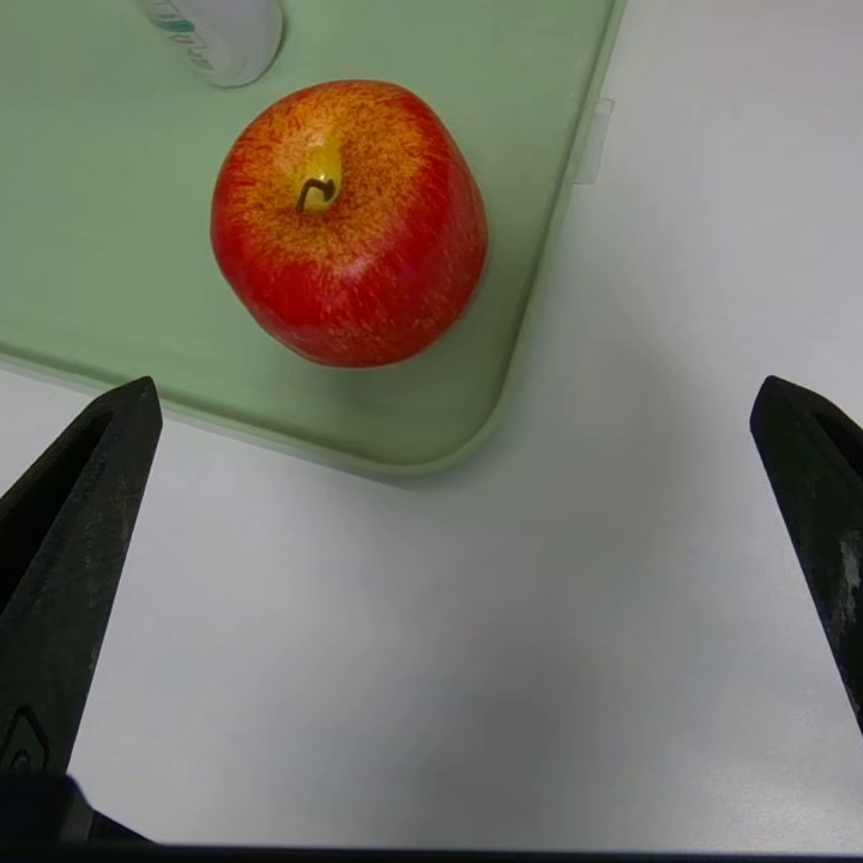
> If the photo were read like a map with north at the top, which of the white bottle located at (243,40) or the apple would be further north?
The white bottle.
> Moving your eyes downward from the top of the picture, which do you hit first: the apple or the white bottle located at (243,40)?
The white bottle.
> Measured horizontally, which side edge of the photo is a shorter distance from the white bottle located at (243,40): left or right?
Left.
